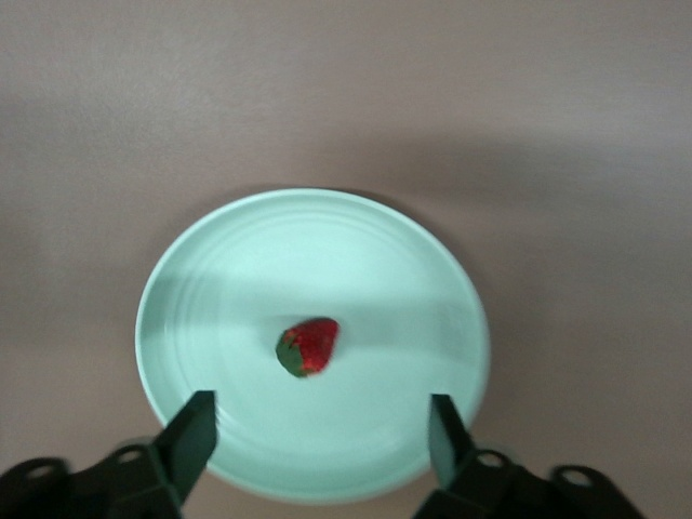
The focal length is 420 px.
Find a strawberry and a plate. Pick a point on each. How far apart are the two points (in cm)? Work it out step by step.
Strawberry: pixel (306, 345), depth ≈ 23.4 cm
Plate: pixel (279, 258), depth ≈ 23.7 cm
Offset in the image plane ≈ 5.1 cm
Depth offset = 23.7 - 23.4 = 0.3 cm
Straight-line distance = √(offset in the image plane² + depth offset²) = √(5.1² + 0.3²) = 5.1 cm
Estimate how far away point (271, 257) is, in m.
0.24
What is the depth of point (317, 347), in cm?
23.5
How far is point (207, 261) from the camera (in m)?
0.23
